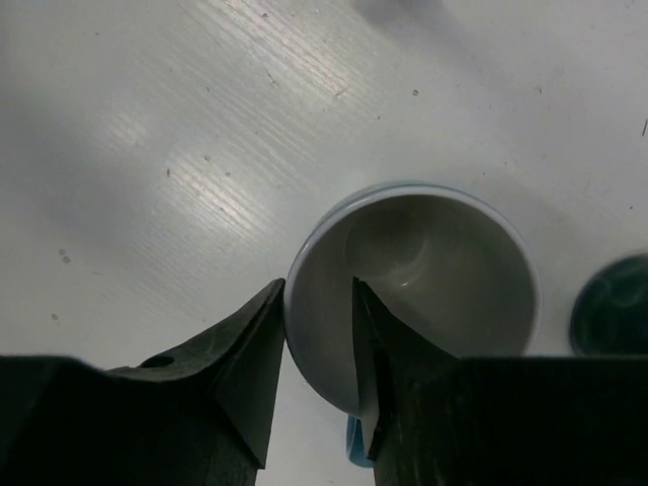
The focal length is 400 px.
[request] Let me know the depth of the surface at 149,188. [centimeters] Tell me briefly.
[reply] Seen from the camera, the surface at 149,188 lies at a depth of 22.5 cm.
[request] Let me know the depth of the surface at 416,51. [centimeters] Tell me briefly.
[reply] Seen from the camera, the surface at 416,51 lies at a depth of 20.5 cm.
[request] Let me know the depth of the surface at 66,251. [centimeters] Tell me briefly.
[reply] Seen from the camera, the surface at 66,251 lies at a depth of 23.5 cm.
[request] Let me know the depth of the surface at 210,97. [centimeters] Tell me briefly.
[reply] Seen from the camera, the surface at 210,97 lies at a depth of 21.4 cm.
